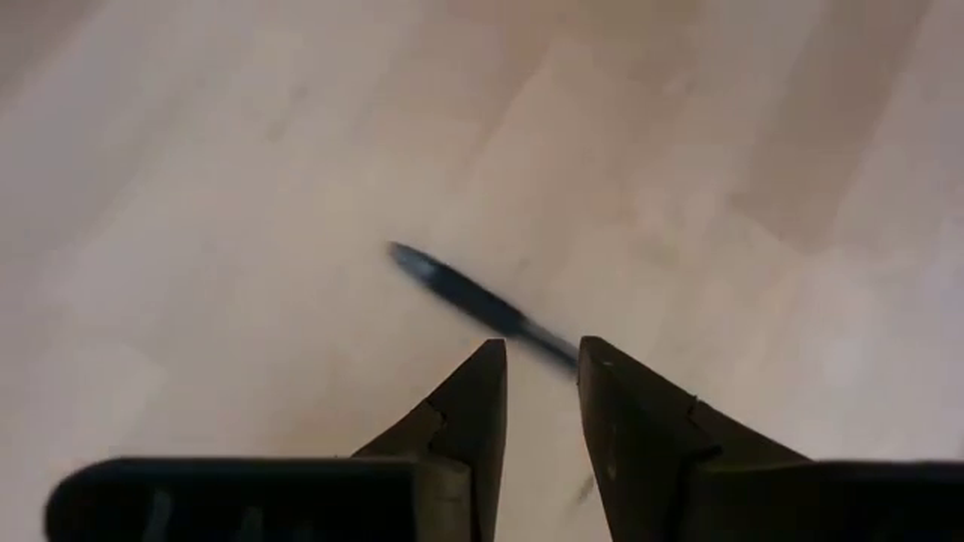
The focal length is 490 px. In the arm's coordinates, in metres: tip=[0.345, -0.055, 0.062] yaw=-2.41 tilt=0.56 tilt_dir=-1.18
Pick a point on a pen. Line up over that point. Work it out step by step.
Pen: at (479, 306)
Where the gripper would land: (476, 362)
Gap right in the picture ≈ 0.000 m
Gap up in the picture ≈ 0.020 m
Picture right, in the arm's axes = (cos(yaw), sin(yaw)) = (cos(-2.41), sin(-2.41)) = (-0.744, -0.668)
Picture up, in the arm's axes = (-sin(yaw), cos(yaw)) = (0.668, -0.744)
Move = gap right × picture right + gap up × picture up = 0.000 × (-0.744, -0.668) + 0.020 × (0.668, -0.744) = (0.013, -0.015) m
Target = tip + move = (0.345, -0.055) + (0.013, -0.015) = (0.358, -0.070) m
Distance to move = √(0.013² + (-0.015)²) = 0.01985 m
Lined up already (within 0.02 m)? 0.01985 < 0.02, so yes
